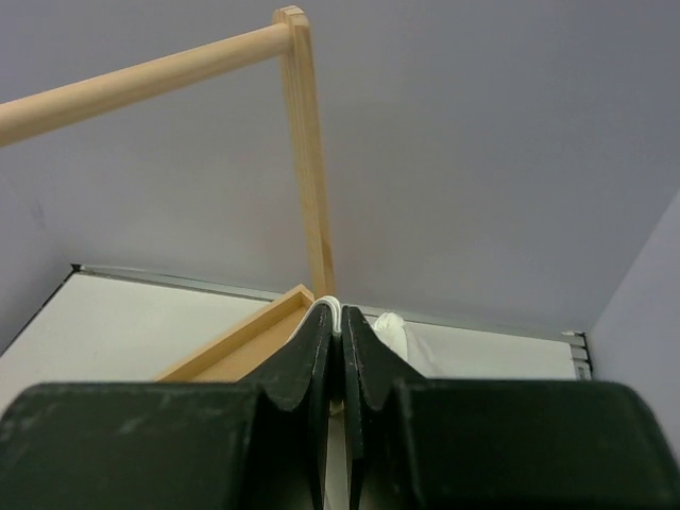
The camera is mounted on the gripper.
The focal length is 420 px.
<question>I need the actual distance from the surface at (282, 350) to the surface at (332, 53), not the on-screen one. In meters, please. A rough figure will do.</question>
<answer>about 0.53 meters</answer>
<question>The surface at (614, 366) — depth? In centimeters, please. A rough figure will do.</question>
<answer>about 70 centimeters</answer>
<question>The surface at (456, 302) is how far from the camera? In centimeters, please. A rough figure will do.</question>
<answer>about 83 centimeters</answer>
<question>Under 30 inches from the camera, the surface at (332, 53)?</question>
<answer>yes</answer>
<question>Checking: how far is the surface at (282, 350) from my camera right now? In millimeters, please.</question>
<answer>about 98 millimeters</answer>
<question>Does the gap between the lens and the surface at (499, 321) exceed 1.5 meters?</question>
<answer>no</answer>
